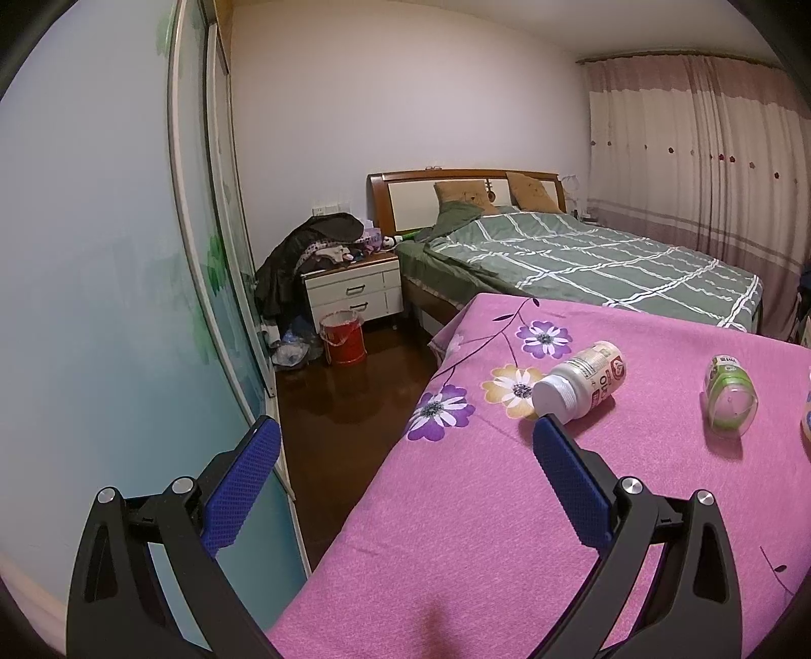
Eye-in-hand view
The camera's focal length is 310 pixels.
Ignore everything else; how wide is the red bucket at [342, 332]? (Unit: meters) approx. 0.219 m
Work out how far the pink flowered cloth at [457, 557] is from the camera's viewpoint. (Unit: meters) approx. 0.139 m
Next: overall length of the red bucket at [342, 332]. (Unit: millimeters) approx. 311 mm
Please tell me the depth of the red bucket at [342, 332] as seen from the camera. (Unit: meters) approx. 1.682 m
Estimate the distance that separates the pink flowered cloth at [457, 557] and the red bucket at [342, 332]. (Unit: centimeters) approx. 158.8 cm
